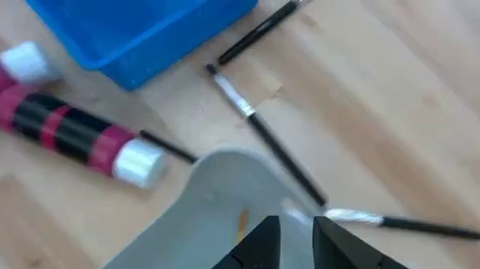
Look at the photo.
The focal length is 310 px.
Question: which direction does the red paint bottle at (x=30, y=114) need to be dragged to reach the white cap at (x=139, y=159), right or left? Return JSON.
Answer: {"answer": "right"}

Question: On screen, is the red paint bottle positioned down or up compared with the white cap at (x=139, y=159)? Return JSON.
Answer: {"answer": "up"}

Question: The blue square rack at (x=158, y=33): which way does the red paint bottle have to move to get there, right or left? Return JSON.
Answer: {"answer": "right"}

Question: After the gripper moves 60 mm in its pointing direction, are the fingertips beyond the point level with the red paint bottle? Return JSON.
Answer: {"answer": false}

